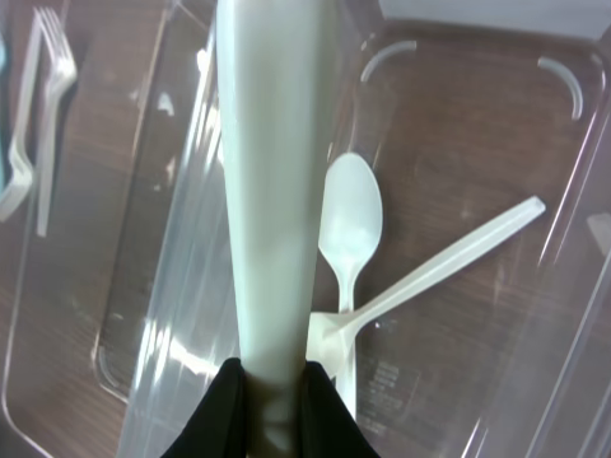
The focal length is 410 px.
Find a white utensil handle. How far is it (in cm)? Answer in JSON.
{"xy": [503, 227], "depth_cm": 19.2}
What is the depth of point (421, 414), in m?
0.21
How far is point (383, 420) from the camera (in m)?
0.22
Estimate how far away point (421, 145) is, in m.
0.21
